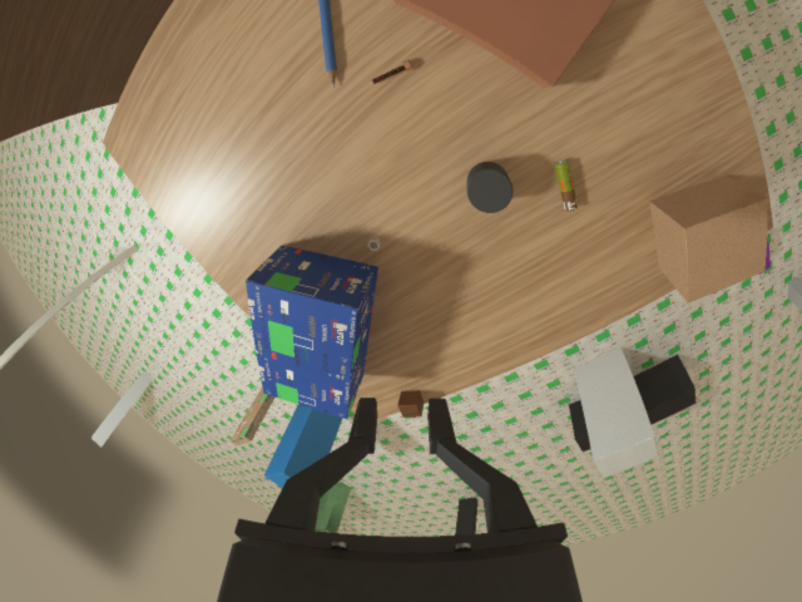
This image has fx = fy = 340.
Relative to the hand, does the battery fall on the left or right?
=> right
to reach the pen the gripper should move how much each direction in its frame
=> left by 73 millimeters, then up by 195 millimeters, then forward by 245 millimeters
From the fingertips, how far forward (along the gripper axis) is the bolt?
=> 241 millimeters
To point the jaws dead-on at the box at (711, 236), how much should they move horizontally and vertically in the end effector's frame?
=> right by 283 millimeters, then up by 49 millimeters
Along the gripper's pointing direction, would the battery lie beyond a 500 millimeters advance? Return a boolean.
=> false
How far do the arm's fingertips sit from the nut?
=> 267 millimeters
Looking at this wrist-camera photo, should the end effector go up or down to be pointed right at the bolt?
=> up
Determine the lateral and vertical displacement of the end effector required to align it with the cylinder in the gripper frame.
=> right by 76 millimeters, then up by 51 millimeters
